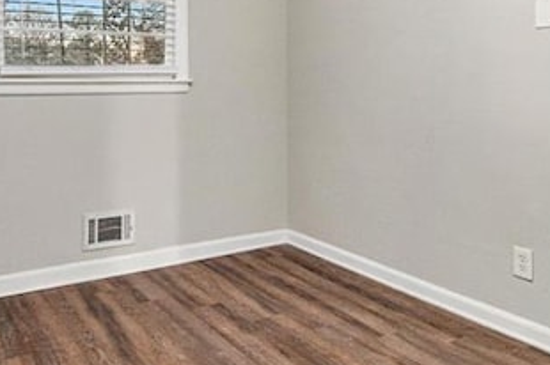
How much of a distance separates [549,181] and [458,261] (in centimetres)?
60

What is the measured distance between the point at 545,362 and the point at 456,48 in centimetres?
136

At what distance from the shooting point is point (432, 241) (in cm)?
296

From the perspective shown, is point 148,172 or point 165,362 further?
point 148,172

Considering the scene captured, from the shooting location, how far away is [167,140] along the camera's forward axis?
3.29m

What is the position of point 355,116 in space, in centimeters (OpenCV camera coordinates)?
(46, -39, 329)

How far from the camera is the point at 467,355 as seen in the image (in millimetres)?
2457

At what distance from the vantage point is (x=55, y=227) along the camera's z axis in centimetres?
294

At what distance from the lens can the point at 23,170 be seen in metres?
2.79

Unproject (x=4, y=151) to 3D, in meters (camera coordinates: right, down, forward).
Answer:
(-1.37, -0.15, 2.71)

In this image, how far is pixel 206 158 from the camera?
348cm

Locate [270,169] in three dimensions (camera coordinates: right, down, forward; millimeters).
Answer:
(-39, -98, 3793)

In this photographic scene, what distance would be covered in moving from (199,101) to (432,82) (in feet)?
4.43

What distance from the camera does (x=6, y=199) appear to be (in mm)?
2755

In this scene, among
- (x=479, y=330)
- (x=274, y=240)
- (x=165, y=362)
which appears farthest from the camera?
(x=274, y=240)

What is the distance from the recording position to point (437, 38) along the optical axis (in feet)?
9.12

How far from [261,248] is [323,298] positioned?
2.80 feet

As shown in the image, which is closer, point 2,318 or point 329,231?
point 2,318

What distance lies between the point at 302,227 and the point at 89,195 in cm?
142

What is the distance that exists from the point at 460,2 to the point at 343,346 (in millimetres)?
1631

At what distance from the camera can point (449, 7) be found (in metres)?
2.71

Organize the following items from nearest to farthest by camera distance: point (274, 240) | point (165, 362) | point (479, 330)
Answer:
1. point (165, 362)
2. point (479, 330)
3. point (274, 240)
